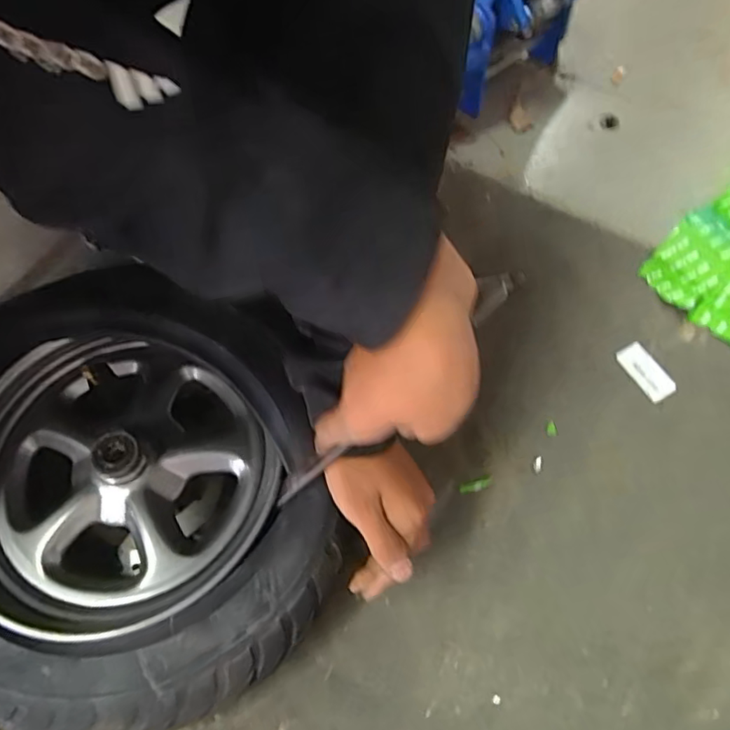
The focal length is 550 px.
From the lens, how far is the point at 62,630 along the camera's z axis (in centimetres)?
40.0

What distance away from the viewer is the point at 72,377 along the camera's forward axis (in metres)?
0.516

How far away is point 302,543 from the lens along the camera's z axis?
1.316 feet

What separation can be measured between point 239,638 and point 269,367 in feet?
0.650

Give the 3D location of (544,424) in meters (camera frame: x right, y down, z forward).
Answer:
(0.178, 0.060, 0.532)

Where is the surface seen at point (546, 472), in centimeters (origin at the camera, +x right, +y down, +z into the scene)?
(17.4, 10.3, 51.1)

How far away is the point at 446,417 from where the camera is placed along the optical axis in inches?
10.21

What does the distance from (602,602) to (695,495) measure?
0.137 meters

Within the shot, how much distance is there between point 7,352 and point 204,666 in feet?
1.036

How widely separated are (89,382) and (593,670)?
501 millimetres

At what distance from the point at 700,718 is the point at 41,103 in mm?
574

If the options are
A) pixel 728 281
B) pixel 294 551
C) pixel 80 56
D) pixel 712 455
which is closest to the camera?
pixel 80 56

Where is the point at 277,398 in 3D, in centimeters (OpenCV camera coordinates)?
(-6.7, 2.7, 43.3)

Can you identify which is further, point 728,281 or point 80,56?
point 728,281

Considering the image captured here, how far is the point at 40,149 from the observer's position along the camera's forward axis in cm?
21.5

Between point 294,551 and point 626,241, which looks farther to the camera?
point 626,241

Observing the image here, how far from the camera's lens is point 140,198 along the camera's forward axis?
0.716 feet

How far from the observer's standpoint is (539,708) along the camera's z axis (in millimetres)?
427

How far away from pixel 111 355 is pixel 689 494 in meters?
0.548

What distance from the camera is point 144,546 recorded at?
1.447 feet

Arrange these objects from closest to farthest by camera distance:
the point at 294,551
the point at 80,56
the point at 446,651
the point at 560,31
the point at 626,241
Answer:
the point at 80,56
the point at 294,551
the point at 446,651
the point at 626,241
the point at 560,31

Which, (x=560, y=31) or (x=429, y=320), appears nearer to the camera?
(x=429, y=320)

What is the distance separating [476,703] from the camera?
1.415 ft
